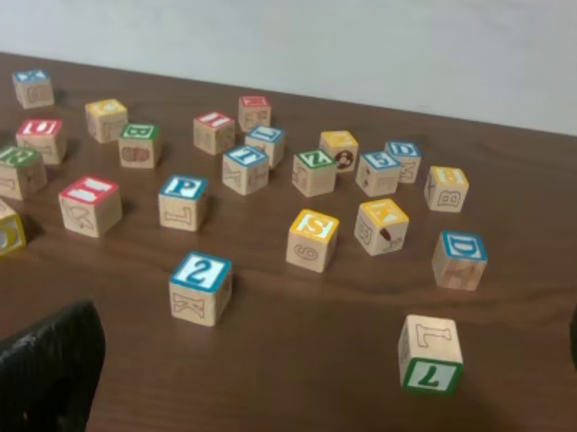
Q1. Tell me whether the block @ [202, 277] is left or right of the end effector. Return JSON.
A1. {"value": "left"}

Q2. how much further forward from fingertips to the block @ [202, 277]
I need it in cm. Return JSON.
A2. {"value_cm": 15.9}

